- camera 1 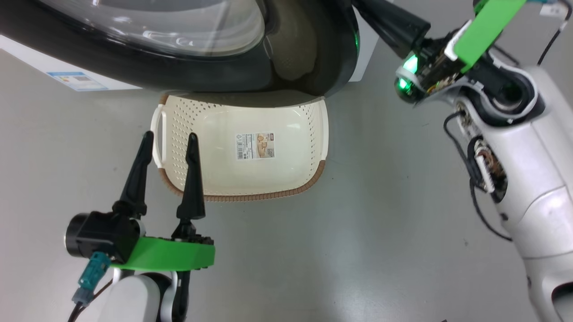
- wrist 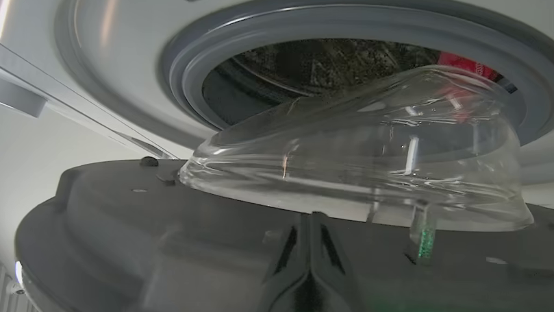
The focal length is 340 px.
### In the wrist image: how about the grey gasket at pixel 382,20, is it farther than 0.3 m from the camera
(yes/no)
No.

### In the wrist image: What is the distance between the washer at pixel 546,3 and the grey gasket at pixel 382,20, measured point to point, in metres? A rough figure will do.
Straight line: 0.06 m.

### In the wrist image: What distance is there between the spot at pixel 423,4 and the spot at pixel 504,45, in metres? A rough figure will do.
Approximately 0.04 m.

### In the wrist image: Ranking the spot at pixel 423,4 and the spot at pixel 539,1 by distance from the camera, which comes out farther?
Probably the spot at pixel 423,4.

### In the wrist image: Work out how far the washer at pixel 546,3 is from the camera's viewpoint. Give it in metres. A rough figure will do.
It's about 0.12 m away.

